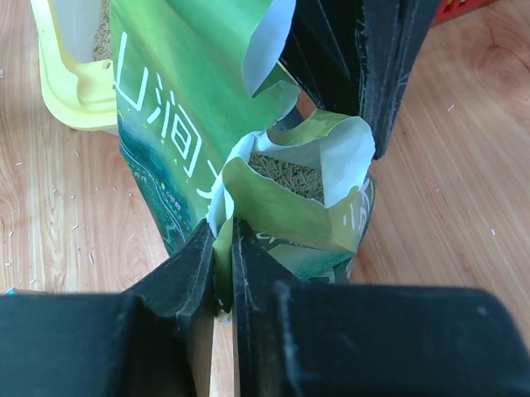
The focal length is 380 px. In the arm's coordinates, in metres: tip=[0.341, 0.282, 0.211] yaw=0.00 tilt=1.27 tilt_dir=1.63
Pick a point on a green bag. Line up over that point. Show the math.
Green bag: pixel (206, 90)
Going straight down, the gripper lands at: (220, 228)
Gap right in the picture: about -0.001 m
Gap up in the picture: about 0.050 m
Picture right, in the arm's axes = (cos(yaw), sin(yaw)) = (cos(0.00), sin(0.00)) = (1.000, 0.000)
Picture up, in the arm's axes = (-sin(yaw), cos(yaw)) = (0.000, 1.000)
Move = gap right * picture right + gap up * picture up = -0.001 * (1.000, 0.000) + 0.050 * (0.000, 1.000) = (-0.001, 0.050) m
Target = tip + move = (0.341, 0.282) + (-0.001, 0.050) = (0.340, 0.332) m
Distance to move = sqrt((-0.001)^2 + 0.050^2) = 0.050 m
Lined up before the move (within 0.02 m)? 0.050 >= 0.02, so no
